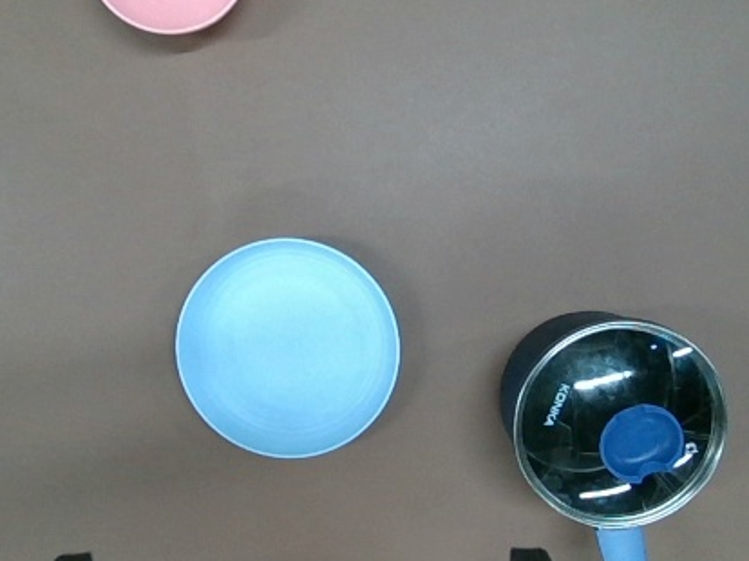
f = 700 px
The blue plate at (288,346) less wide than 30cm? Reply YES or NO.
YES
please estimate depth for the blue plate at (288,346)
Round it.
64cm
